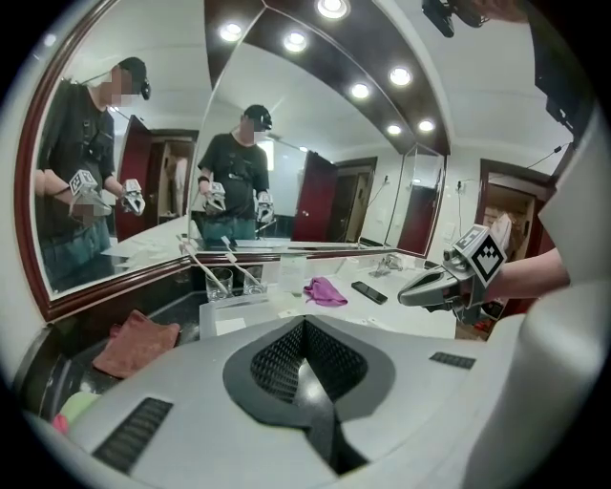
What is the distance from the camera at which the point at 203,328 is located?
24.7 centimetres

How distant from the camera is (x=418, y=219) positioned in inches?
47.65

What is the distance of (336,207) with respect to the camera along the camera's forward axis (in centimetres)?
231.1

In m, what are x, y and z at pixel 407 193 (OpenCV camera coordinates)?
(1.157, -0.538, 1.322)

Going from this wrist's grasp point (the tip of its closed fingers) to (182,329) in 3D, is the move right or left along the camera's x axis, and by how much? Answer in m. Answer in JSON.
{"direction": "left", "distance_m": 0.287}

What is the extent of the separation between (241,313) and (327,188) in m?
2.204

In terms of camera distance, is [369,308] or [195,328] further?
[369,308]

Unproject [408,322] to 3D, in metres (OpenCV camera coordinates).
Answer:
(0.395, 0.297, 0.420)

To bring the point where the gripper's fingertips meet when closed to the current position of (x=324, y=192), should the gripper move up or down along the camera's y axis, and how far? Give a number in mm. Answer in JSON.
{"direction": "up", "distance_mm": 829}

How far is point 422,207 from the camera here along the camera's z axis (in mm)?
1182

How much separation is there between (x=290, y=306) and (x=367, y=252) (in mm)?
668

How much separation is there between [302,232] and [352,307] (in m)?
1.655

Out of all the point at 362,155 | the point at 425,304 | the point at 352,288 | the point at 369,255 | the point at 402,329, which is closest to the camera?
the point at 425,304

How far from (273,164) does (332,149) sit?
99.0cm

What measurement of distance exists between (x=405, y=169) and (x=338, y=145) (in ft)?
3.510

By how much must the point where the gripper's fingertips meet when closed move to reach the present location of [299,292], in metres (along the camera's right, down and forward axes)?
(-0.016, 0.127, 0.387)

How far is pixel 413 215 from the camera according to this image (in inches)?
48.88

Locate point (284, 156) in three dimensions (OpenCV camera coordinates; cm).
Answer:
(-28.1, -139.6, 211.0)

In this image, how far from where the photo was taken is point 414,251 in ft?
4.023

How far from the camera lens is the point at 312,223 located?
217.3 cm

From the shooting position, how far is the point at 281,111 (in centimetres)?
129.8

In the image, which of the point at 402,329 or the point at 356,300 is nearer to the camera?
the point at 402,329

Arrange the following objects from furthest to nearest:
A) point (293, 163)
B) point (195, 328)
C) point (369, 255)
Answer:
point (293, 163) > point (369, 255) > point (195, 328)

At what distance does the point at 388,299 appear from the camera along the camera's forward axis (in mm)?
572

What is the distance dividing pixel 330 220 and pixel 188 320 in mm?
2372

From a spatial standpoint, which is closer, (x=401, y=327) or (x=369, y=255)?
(x=401, y=327)

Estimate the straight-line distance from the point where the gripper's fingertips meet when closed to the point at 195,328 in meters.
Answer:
0.344
